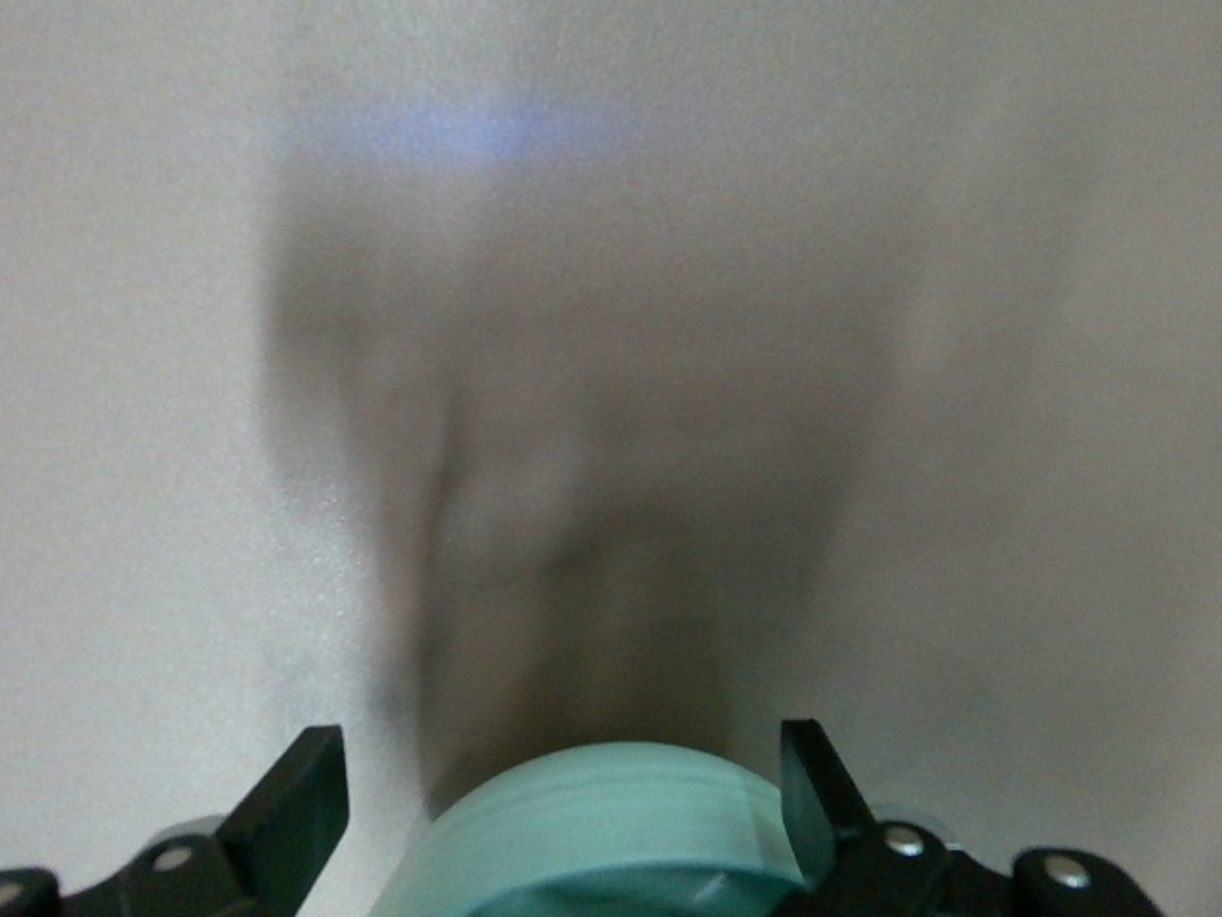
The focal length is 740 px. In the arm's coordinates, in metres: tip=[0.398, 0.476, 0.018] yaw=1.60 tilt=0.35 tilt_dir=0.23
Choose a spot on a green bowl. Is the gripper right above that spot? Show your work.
Green bowl: pixel (642, 830)
Going straight down, the gripper lands at: (566, 730)
Offset right in the image ≈ 0.014 m
Offset up in the image ≈ -0.001 m
Image right, in the arm's axes = (cos(yaw), sin(yaw)) = (cos(1.60), sin(1.60)) = (-0.029, 1.000)
Image up, in the arm's axes = (-sin(yaw), cos(yaw)) = (-1.000, -0.029)
Move = offset right * image right + offset up * image up = 0.014 * (-0.029, 1.000) + (-0.001) * (-1.000, -0.029) = (0.001, 0.014) m
Target = tip + move = (0.398, 0.476) + (0.001, 0.014) = (0.399, 0.490) m
Distance to move = sqrt(0.001^2 + 0.014^2) = 0.014 m
Lined up (within 0.02 m)? 0.014 < 0.02, so yes
